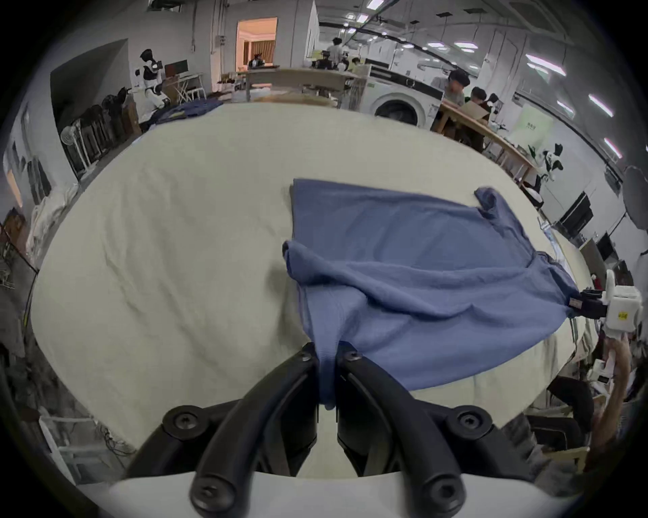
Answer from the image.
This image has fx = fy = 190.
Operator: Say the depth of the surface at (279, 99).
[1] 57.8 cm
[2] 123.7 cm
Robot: 2
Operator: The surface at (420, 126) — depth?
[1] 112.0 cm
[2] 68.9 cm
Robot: 1
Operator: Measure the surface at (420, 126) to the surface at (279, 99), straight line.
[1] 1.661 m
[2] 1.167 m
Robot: 2
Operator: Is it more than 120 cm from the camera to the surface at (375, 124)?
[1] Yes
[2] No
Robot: 2
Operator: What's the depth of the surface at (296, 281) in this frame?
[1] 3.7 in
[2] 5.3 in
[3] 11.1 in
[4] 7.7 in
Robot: 4
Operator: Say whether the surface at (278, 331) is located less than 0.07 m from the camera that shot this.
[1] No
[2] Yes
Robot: 1
